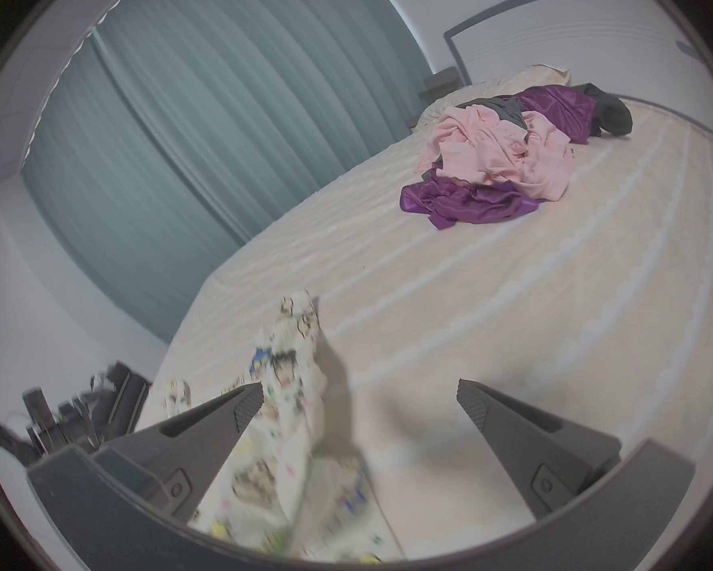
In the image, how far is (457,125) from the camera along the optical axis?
31.6 centimetres

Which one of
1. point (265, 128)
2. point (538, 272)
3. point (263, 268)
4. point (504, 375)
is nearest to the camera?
point (504, 375)

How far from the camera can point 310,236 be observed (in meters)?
0.539

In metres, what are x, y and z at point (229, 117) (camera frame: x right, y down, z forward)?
(-0.765, -1.006, 0.906)

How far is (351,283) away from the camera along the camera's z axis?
0.304 meters

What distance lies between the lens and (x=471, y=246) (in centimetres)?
23.0

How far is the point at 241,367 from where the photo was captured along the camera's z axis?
0.307 metres

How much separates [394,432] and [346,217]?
459 millimetres

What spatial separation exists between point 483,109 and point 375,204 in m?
0.305

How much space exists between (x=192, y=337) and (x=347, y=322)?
2.047ft

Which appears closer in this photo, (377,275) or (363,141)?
(377,275)

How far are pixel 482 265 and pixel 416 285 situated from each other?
0.077 m

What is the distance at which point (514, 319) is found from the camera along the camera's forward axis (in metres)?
0.150

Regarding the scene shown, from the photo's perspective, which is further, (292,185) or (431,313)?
(292,185)

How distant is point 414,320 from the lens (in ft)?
0.675

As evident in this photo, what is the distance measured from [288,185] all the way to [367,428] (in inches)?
55.40

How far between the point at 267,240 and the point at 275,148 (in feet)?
2.401

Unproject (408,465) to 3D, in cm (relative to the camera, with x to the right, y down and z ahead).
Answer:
(3.8, 13.0, 11.9)

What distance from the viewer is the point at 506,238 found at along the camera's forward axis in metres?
0.207

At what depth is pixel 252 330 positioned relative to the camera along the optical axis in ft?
1.209

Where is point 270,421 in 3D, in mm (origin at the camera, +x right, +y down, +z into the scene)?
(-96, 152, 197)

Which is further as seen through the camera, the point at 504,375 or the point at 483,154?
the point at 483,154

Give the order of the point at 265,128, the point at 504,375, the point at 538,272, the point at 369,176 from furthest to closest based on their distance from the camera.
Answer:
the point at 265,128, the point at 369,176, the point at 538,272, the point at 504,375
